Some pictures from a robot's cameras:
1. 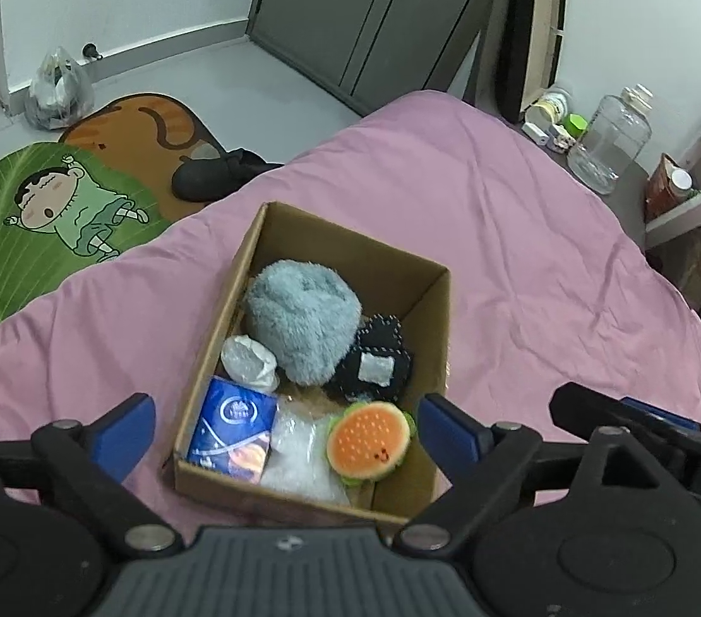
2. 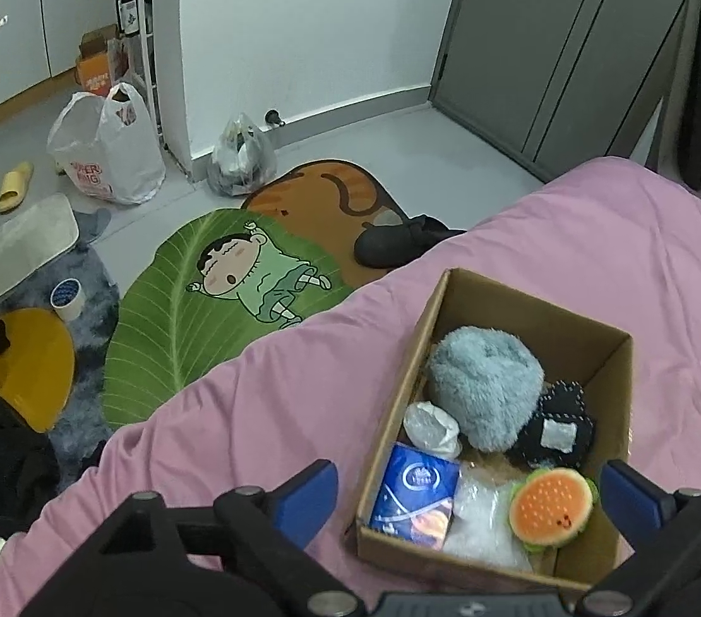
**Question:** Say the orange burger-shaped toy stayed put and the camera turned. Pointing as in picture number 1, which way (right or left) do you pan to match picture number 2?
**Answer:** left

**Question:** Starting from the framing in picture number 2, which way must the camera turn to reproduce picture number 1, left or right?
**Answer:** right

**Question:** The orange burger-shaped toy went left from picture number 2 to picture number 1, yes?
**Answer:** yes

